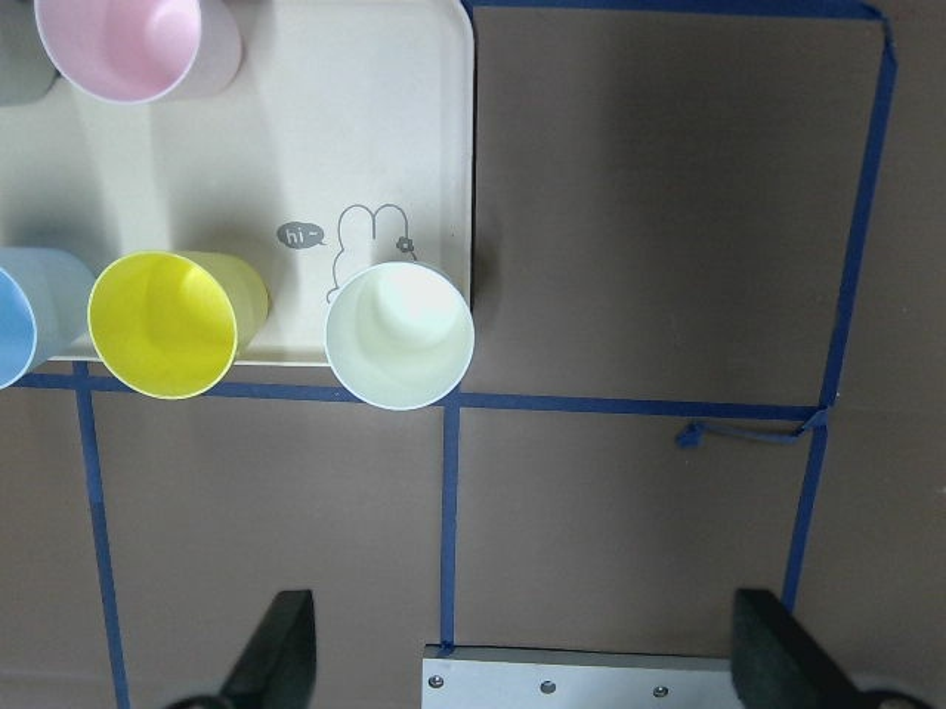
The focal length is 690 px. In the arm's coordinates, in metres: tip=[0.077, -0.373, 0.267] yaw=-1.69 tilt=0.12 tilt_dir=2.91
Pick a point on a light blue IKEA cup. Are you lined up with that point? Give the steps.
Light blue IKEA cup: at (45, 281)
Going straight down, the gripper lands at: (504, 344)
Offset right in the picture ≈ -0.248 m
Offset up in the picture ≈ 0.054 m
Picture right, in the arm's axes = (cos(yaw), sin(yaw)) = (cos(-1.69), sin(-1.69)) = (-0.119, -0.993)
Picture up, in the arm's axes = (-sin(yaw), cos(yaw)) = (0.993, -0.119)
Move = offset right × picture right + offset up × picture up = -0.248 × (-0.119, -0.993) + 0.054 × (0.993, -0.119) = (0.083, 0.240) m
Target = tip + move = (0.077, -0.373) + (0.083, 0.240) = (0.160, -0.133) m
Distance to move = √(0.083² + 0.240²) = 0.254 m
Lined up (within 0.02 m)? 0.254 ≥ 0.02, so no
